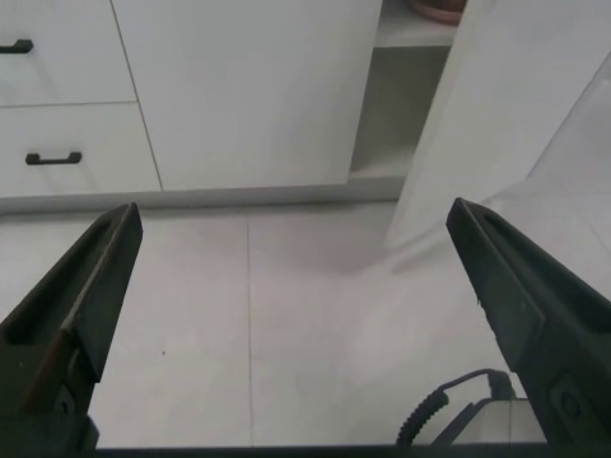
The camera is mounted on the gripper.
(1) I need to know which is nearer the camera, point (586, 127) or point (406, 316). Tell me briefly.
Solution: I'd say point (406, 316).
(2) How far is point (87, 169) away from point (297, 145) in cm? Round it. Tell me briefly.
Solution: Around 40 cm, point to point.
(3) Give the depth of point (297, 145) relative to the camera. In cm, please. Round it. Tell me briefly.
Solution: Approximately 77 cm.
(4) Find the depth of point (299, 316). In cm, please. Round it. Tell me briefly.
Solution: 78 cm or so.
